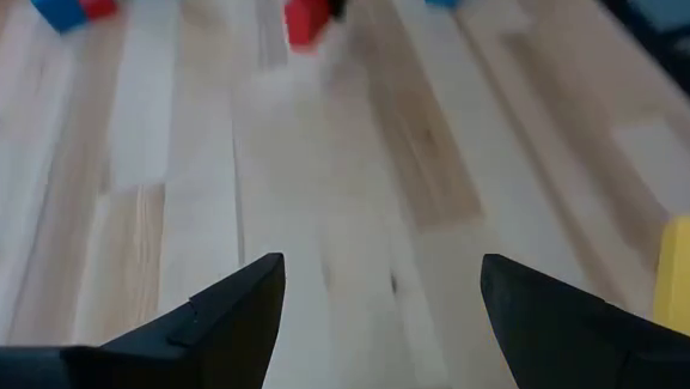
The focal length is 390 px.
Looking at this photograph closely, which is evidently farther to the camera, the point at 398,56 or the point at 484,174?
the point at 398,56

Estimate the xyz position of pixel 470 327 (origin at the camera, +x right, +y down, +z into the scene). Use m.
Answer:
(0.057, 0.061, 0.174)

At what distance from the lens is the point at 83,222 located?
0.230 metres

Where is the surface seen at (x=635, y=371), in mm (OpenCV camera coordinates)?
(43, 26, 55)

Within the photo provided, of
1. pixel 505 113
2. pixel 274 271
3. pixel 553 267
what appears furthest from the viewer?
pixel 505 113

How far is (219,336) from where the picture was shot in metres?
0.064

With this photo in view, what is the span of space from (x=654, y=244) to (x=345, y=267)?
151 mm

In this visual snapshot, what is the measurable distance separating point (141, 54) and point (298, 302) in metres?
0.246

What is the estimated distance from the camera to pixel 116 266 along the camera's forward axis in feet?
0.695

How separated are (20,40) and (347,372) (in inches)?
15.44

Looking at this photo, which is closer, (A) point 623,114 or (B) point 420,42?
(A) point 623,114

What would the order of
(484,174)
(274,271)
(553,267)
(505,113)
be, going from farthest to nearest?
(505,113)
(484,174)
(553,267)
(274,271)

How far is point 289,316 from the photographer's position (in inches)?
7.32

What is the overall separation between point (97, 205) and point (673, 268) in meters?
0.303

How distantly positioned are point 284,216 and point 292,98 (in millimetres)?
91

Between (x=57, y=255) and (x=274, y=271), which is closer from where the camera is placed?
(x=274, y=271)

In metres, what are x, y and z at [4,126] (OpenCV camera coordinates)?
(-0.248, -0.049, 0.284)

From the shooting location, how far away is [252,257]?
0.205m

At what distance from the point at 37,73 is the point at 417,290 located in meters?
0.340

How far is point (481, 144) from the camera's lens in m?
0.227

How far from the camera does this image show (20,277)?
0.215m

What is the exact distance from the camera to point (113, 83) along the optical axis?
0.970 ft

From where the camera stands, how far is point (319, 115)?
254mm
